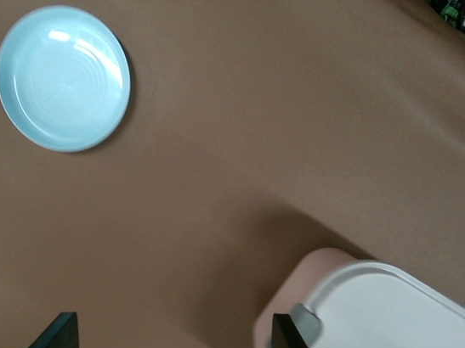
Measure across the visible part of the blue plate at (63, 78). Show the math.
Real span ≈ 18.6 cm
Edge pixels: (3, 108), (122, 49)
Apparent span = √((122 − 3)² + (108 − 49)²) = 133 px
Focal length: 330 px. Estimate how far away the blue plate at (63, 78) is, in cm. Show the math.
Depth = focal length × real span ÷ apparent span = 330 × 18.6 ÷ 133 = 46.2 cm
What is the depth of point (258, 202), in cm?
47.7
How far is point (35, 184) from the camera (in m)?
0.490
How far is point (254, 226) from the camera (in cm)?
48.3
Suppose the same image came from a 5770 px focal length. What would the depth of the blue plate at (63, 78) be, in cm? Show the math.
Depth = focal length × real span ÷ apparent span = 5770 × 18.6 ÷ 133 = 806.9 cm
